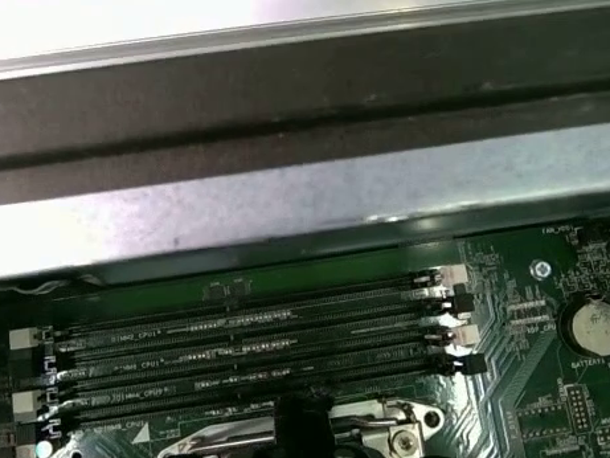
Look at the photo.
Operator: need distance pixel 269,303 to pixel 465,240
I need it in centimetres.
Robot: 8
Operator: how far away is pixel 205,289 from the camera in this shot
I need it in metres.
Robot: 0.19
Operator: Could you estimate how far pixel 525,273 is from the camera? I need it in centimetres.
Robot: 21
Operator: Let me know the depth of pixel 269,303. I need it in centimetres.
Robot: 19
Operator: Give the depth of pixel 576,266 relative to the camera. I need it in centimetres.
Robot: 21
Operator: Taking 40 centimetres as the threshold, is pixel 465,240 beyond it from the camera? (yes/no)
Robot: No.
